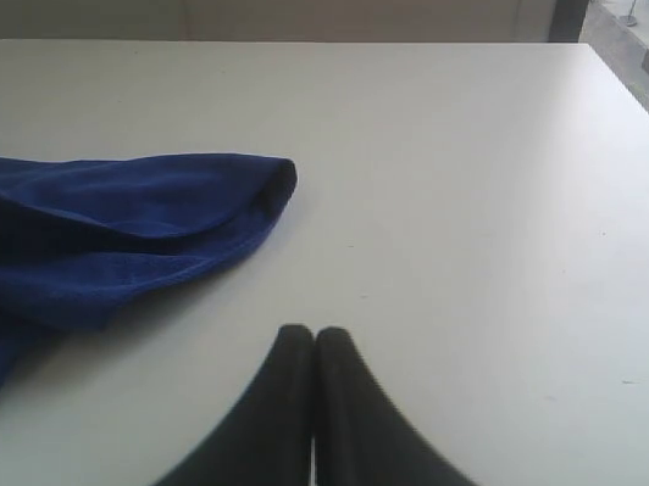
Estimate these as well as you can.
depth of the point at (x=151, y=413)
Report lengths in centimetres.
Roughly 29.9 cm from the viewpoint.
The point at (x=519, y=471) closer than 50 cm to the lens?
yes
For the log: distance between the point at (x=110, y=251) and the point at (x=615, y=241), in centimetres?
The distance is about 33.0 cm.
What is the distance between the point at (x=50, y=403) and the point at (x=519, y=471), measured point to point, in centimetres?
They're about 22.5 cm apart.
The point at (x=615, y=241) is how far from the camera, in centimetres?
It's roughly 41.2 cm from the lens.
